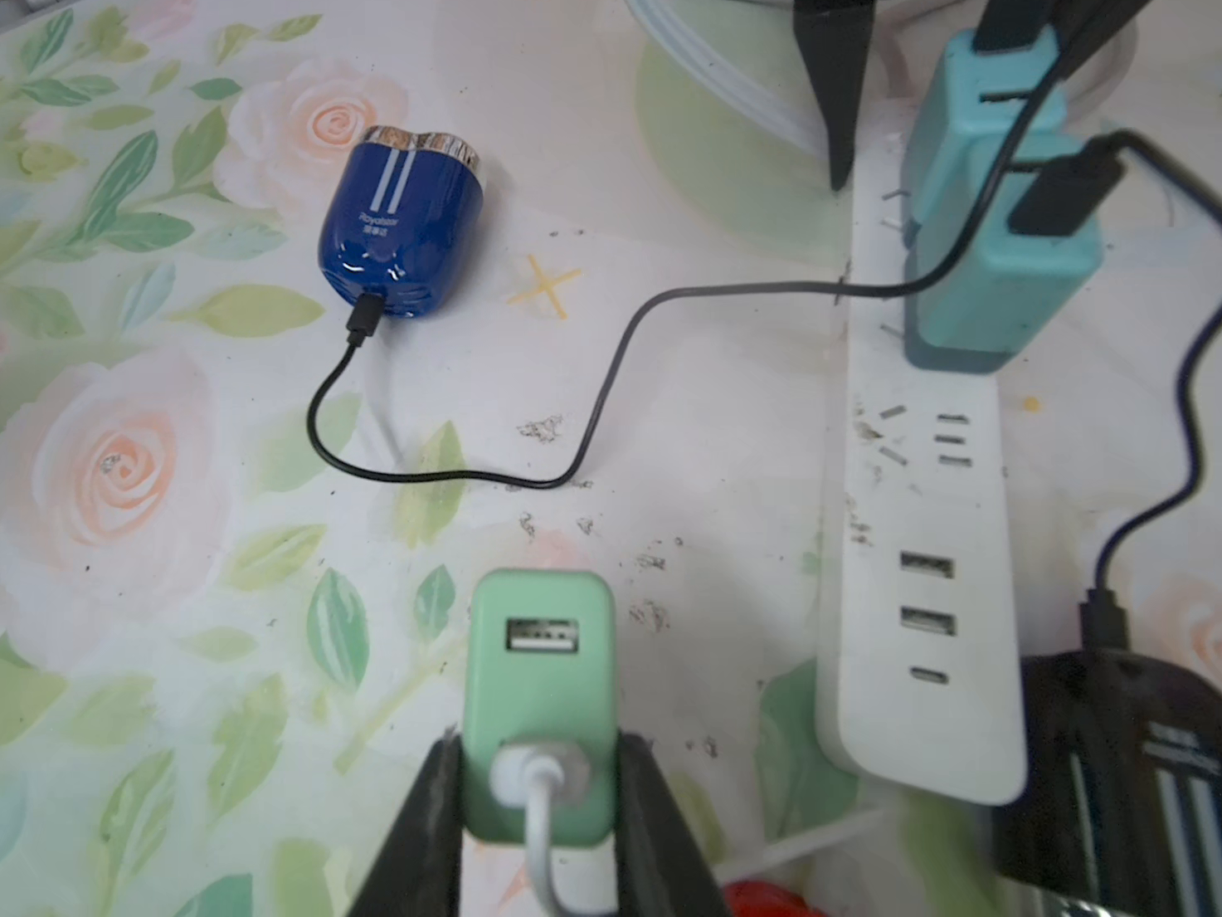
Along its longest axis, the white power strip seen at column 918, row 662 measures 11 cm.
